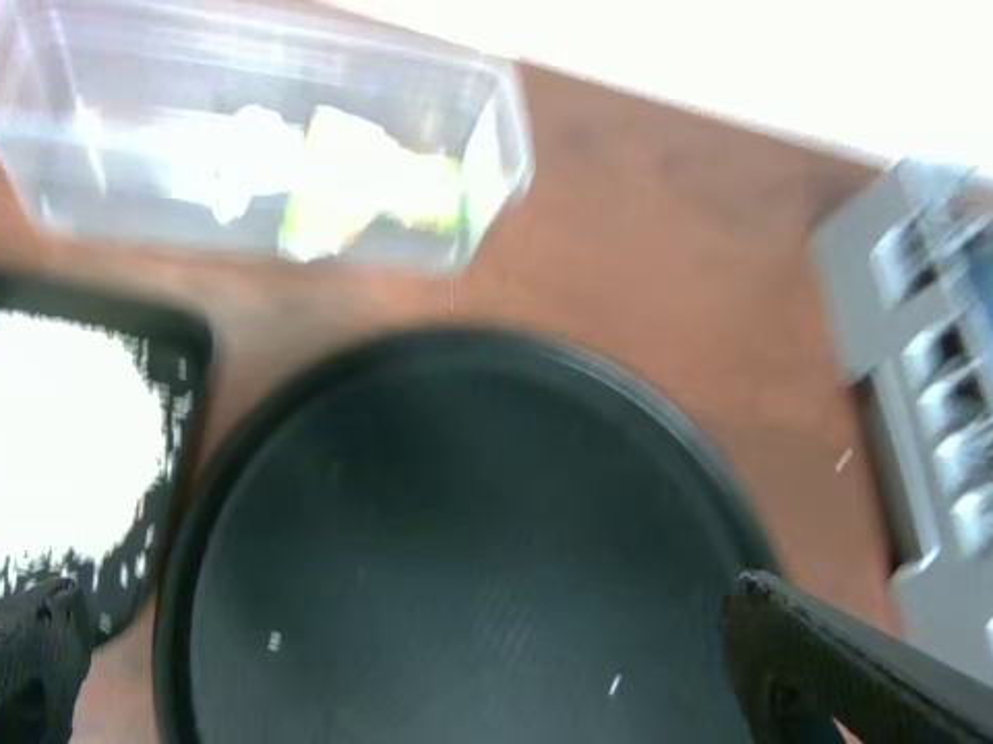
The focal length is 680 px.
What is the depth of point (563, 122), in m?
0.597
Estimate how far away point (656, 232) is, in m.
0.557
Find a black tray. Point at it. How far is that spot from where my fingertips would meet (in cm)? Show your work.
Where the fingertips would meet: at (402, 610), depth: about 9.5 cm
Black tray: at (470, 540), depth: about 39.1 cm
Forward = object depth - fingertip depth = 39.1 - 9.5 = 29.6 cm
Right of the fingertips: about 3.6 cm
Down from the fingertips: about 6.4 cm
Total distance = sqrt(forward^2 + right^2 + down^2) = sqrt(29.6^2 + 3.6^2 + 6.4^2) = 30.5 cm
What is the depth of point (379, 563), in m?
0.373
